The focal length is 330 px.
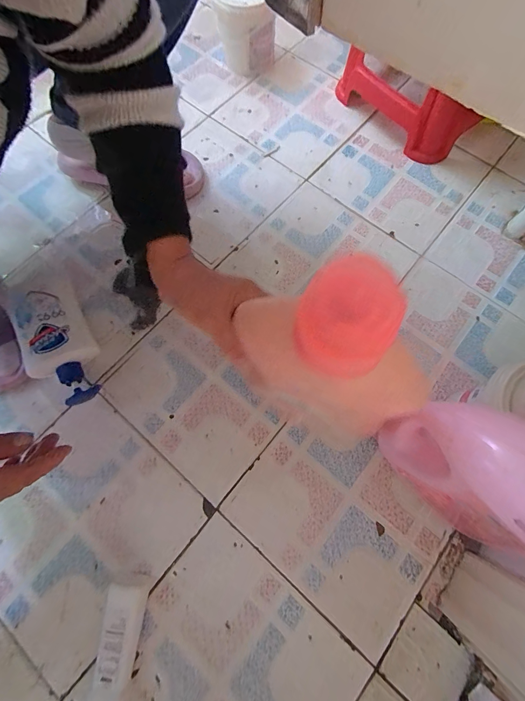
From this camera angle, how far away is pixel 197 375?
49.0 cm

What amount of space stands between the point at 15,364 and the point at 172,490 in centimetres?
28.5

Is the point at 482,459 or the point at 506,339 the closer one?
the point at 482,459

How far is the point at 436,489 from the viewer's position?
0.352 m

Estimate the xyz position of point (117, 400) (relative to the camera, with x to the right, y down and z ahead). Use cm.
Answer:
(-20.3, 6.7, 48.6)

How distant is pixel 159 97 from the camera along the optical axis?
0.855 ft

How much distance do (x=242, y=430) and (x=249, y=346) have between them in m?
0.219

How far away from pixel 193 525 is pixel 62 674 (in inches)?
7.84

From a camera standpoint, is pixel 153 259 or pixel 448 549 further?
pixel 448 549

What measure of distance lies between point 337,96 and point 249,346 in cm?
61.7

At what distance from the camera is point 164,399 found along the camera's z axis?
48.2 cm

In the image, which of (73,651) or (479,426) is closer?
(479,426)

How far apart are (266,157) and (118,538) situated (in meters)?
0.642

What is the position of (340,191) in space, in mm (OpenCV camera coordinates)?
(142, -286, 562)

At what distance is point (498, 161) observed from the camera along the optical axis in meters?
0.549

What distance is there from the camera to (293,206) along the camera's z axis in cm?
55.9

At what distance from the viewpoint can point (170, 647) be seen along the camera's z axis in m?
0.407

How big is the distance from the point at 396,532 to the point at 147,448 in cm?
34.5

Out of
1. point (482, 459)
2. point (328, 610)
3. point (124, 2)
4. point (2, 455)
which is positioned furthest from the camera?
point (328, 610)

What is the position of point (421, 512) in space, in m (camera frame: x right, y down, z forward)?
(0.209, 0.208, 0.426)

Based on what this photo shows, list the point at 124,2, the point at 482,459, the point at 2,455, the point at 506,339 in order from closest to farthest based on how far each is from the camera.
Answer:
the point at 124,2, the point at 482,459, the point at 2,455, the point at 506,339

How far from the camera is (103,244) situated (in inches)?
22.34

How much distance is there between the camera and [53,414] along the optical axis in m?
0.487
